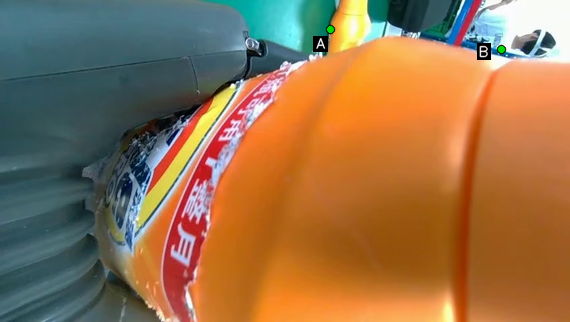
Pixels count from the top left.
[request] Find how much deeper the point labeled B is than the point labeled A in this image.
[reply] Close to 5.0 ft.
